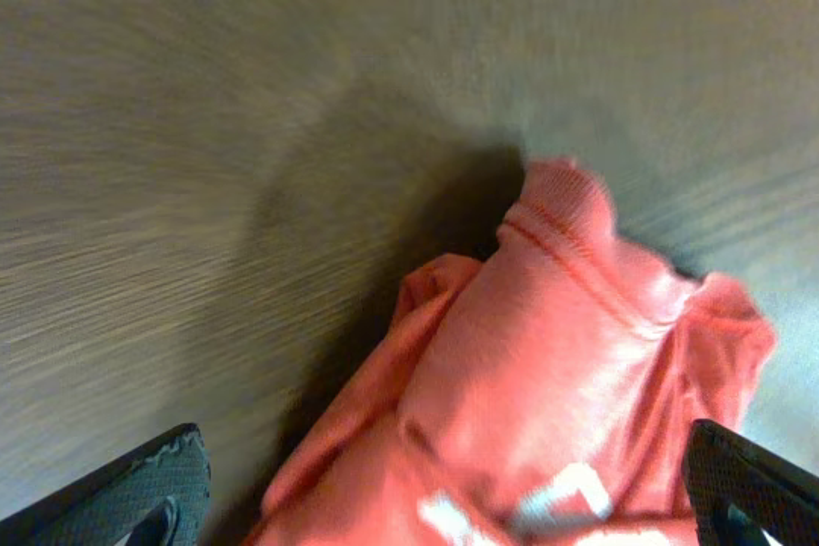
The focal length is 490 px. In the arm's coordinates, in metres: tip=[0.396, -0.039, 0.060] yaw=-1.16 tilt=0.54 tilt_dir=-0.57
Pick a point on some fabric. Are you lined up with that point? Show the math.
Fabric: at (496, 437)
Spot straight below the gripper: (361, 359)
Error right in the picture ≈ 0.027 m
Error up in the picture ≈ -0.016 m
Picture right, in the arm's axes = (cos(yaw), sin(yaw)) = (cos(-1.16), sin(-1.16)) = (0.399, -0.917)
Picture up, in the arm's axes = (-sin(yaw), cos(yaw)) = (0.917, 0.399)
Move = error right × picture right + error up × picture up = 0.027 × (0.399, -0.917) + (-0.016) × (0.917, 0.399) = (-0.004, -0.031) m
Goal = tip + move = (0.396, -0.039) + (-0.004, -0.031) = (0.392, -0.070) m
Length of the move = √((-0.004)² + (-0.031)²) = 0.031 m
Lined up (within 0.02 m)? 0.031 ≥ 0.02, so no
